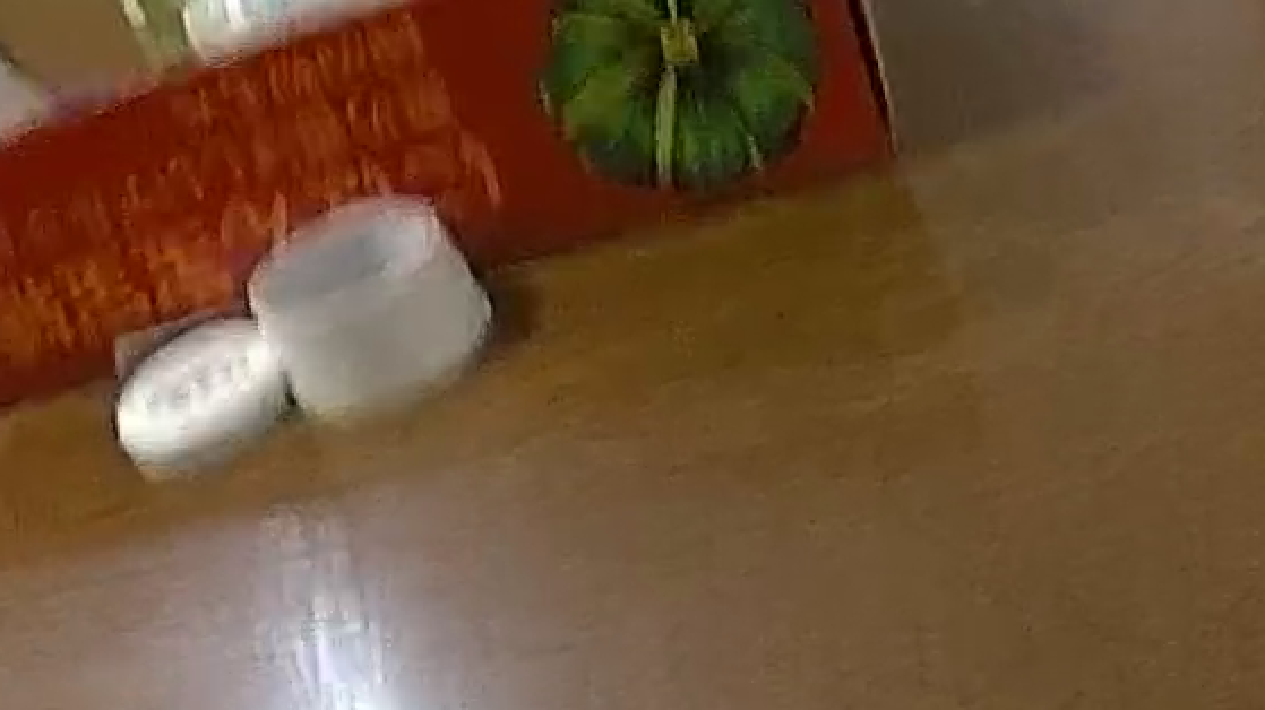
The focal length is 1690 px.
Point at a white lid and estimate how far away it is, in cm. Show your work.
Pixel: (209, 390)
Opposite edges: (118, 435), (278, 362)
Apparent size = √((278 − 118)² + (435 − 362)²) = 176 px
Physical size ≈ 3.9 cm
Depth = focal length × physical size ÷ apparent size = 1690 × 3.9 ÷ 176 = 37.4 cm
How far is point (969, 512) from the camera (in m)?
0.252
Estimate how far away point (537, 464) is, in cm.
31.2
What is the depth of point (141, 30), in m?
0.547
